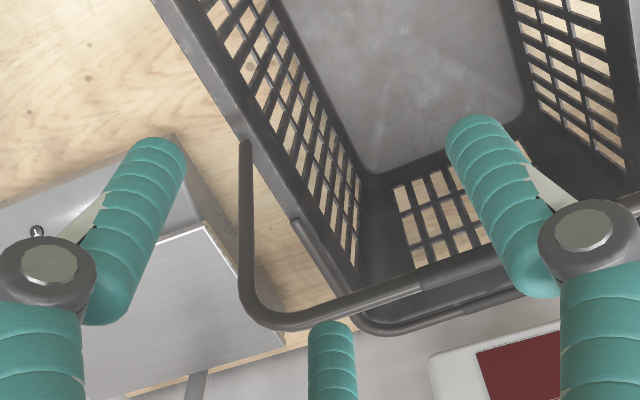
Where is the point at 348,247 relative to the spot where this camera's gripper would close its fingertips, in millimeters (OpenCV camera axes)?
(28, 38, 392)

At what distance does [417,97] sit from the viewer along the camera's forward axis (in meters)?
0.621

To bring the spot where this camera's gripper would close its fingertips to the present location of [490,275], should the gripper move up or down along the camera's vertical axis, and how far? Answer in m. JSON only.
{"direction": "down", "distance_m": 0.063}

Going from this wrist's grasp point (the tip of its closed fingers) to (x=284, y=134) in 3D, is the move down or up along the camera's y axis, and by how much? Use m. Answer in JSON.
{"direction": "up", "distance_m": 0.067}

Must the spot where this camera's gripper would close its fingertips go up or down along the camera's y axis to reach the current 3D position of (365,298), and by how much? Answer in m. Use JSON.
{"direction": "down", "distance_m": 0.038}

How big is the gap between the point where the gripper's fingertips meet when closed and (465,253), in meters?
0.135

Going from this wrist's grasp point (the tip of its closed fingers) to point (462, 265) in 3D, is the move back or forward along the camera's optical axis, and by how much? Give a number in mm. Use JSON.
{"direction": "forward", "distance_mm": 113}

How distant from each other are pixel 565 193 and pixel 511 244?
0.57 inches

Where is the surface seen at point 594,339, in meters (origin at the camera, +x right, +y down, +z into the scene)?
(0.035, 0.018, 0.065)

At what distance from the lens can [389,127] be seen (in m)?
0.643

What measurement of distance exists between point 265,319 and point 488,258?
0.385 feet

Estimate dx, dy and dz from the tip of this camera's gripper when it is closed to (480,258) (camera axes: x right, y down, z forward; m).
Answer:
(0.074, 0.017, 0.111)

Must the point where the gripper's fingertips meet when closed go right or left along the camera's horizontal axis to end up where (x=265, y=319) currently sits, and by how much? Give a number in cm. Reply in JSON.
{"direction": "left", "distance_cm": 2.9}

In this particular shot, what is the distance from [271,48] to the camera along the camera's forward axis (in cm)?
48.8

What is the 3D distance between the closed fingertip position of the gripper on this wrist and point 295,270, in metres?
0.656

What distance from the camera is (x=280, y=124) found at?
1.483 feet

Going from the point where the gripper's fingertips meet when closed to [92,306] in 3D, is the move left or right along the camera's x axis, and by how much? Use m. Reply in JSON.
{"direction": "left", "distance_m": 0.038}

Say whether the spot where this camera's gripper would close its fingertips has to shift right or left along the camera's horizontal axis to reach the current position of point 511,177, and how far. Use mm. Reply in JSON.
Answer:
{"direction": "right", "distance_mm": 35}

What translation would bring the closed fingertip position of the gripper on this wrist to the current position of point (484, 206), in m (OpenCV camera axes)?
(0.030, -0.009, -0.033)
